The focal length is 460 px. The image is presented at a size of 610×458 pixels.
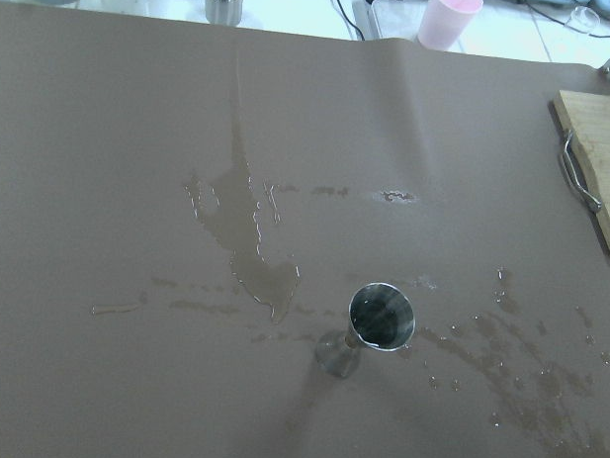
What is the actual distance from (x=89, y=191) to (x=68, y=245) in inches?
2.47

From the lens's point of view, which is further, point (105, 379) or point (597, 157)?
point (597, 157)

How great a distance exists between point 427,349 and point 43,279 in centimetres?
35.2

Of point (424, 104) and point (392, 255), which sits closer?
point (392, 255)

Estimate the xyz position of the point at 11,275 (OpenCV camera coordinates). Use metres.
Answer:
(-0.257, 0.041, 0.399)

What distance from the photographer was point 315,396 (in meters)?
0.389

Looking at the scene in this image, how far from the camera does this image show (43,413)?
34.7cm

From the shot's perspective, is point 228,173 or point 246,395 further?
point 228,173

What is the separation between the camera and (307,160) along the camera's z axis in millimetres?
525

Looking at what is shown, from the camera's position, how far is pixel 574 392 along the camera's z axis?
0.432m

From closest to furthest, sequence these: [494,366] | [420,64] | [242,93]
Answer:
1. [494,366]
2. [242,93]
3. [420,64]

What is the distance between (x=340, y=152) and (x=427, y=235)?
0.139m

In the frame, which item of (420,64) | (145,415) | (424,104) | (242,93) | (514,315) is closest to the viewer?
(145,415)

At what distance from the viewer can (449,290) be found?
18.39 inches

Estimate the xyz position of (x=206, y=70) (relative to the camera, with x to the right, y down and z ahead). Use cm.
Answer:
(-12.3, -19.6, 57.3)

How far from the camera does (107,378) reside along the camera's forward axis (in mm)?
369

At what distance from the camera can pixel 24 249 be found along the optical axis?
1.353 ft

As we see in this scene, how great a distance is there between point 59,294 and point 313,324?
0.225 meters

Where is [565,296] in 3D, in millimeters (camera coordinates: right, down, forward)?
(275, 71, 487)

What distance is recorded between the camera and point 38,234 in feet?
1.387

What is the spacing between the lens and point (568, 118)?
630mm

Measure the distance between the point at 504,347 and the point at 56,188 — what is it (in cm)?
46.4

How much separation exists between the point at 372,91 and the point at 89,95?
0.343 meters
